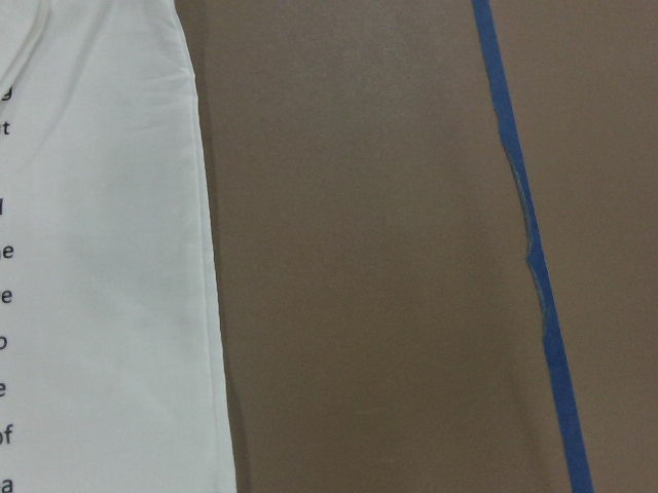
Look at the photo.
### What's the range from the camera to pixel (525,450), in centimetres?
22.5 centimetres.

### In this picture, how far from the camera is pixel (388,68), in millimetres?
260 millimetres.

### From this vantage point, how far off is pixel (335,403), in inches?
9.0 inches.

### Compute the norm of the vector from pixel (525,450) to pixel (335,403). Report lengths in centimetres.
9.3 centimetres.

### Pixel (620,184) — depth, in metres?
0.247 metres.

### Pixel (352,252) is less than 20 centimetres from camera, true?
No.

